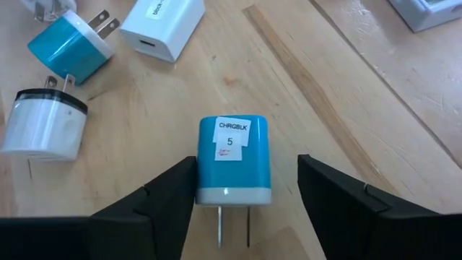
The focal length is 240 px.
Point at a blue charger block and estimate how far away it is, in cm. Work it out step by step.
Pixel: (233, 152)
Opposite edges: (233, 115), (233, 204)
Span in the image = 204 − 115 = 89 px
True span ≈ 3.8 cm
Depth = focal length × true span / span in the image = 240 × 3.8 / 89 = 10.2 cm
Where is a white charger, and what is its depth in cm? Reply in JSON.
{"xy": [159, 24], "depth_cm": 14.0}
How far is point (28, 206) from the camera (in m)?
0.137
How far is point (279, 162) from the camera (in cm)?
13.0
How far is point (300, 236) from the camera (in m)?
0.116
